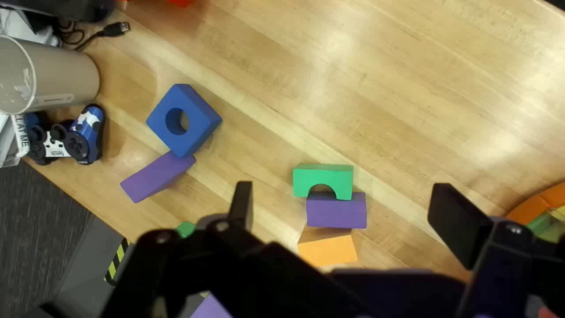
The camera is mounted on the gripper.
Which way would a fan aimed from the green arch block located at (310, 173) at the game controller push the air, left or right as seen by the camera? left
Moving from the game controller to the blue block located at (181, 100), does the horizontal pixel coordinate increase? yes
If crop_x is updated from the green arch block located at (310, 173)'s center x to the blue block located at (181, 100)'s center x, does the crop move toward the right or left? left
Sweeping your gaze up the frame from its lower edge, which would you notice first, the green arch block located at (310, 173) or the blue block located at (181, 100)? the green arch block
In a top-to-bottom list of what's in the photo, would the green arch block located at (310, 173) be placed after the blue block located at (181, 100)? yes
